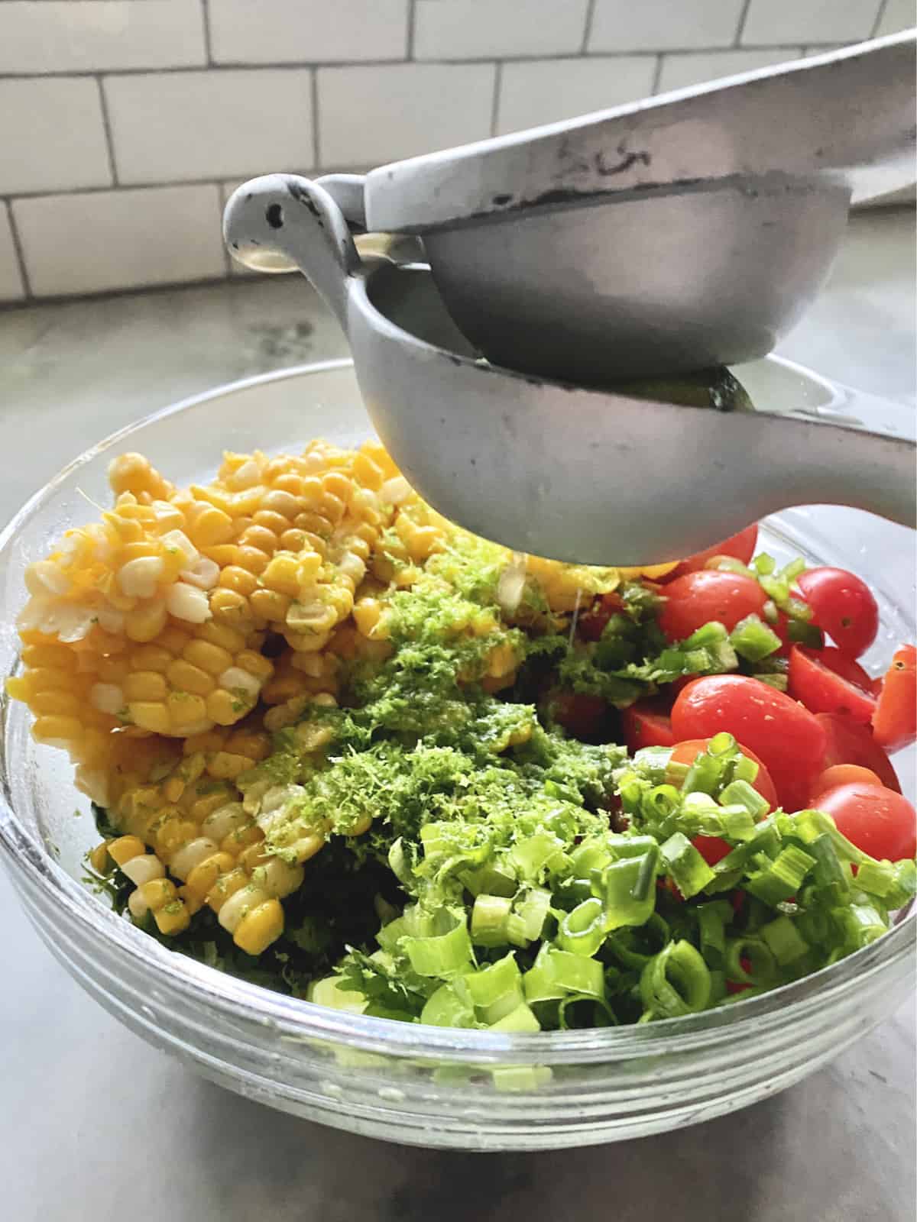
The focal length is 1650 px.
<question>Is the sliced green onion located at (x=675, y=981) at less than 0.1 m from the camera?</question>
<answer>No.</answer>
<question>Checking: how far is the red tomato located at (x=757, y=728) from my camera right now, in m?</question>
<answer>Around 0.31 m.</answer>
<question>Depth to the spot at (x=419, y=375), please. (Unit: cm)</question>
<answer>Around 23 cm.</answer>
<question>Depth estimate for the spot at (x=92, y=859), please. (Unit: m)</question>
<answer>Around 0.30 m.</answer>
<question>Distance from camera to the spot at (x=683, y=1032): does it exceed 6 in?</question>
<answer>Yes.</answer>
